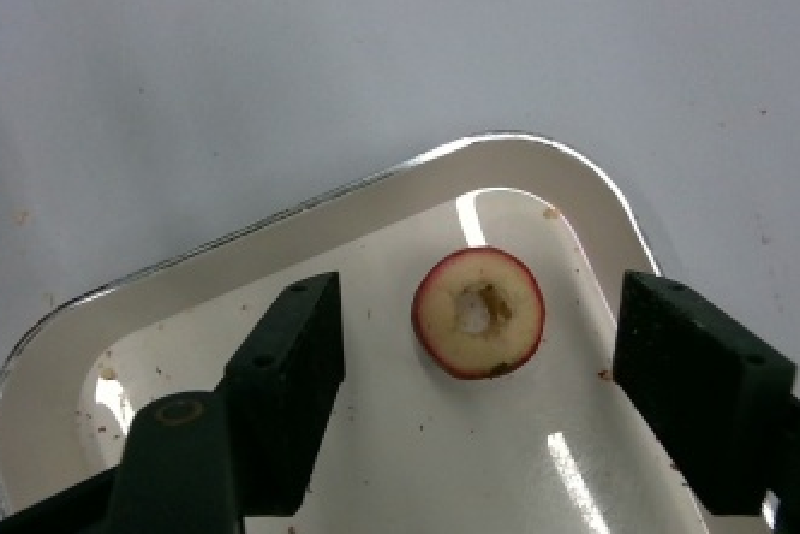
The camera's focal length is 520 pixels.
Query: Say the depth of the shallow white tray.
A) 5 in B) 8 in
Result: A
Query: Quick one: is the red-skinned fruit slice under 3 in wide?
A) No B) Yes
Result: B
Query: How far into the scene is the red-skinned fruit slice, counting from the camera?
A) 6 in B) 5 in
Result: B
